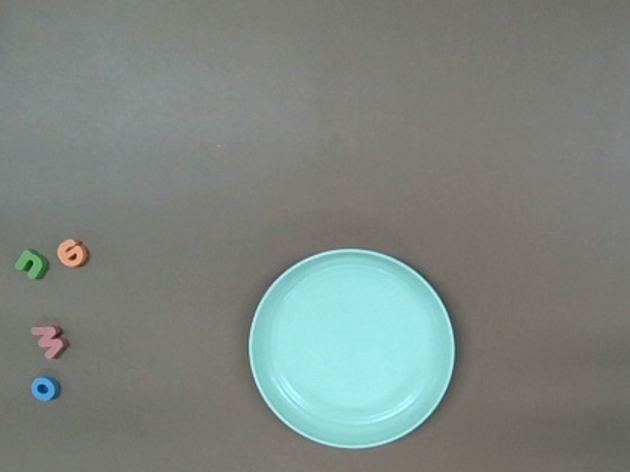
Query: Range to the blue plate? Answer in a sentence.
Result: Its depth is about 0.580m.
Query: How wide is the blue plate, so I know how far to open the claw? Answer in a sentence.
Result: I'd say 0.198m.
